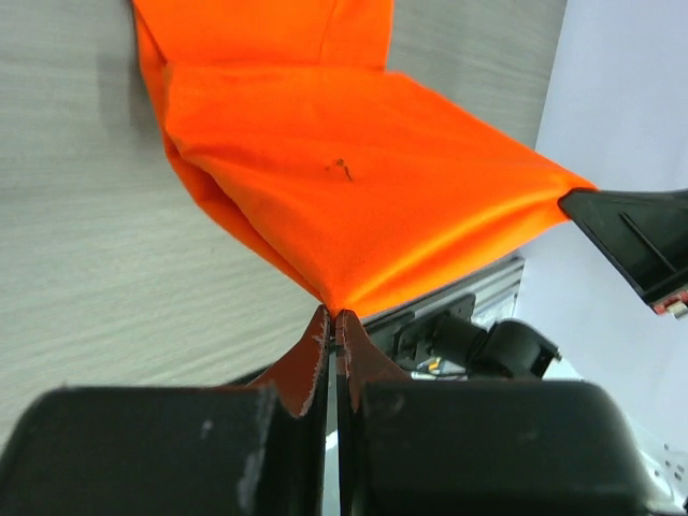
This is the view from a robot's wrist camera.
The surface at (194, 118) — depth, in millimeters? 233 millimeters
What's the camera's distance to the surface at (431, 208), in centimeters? 20.8 centimeters
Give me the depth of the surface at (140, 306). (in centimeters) 27.4 centimeters
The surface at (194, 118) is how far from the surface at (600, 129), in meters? 0.658 meters
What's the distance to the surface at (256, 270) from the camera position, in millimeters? 336 millimeters
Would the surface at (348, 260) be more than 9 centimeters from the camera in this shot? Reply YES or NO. YES
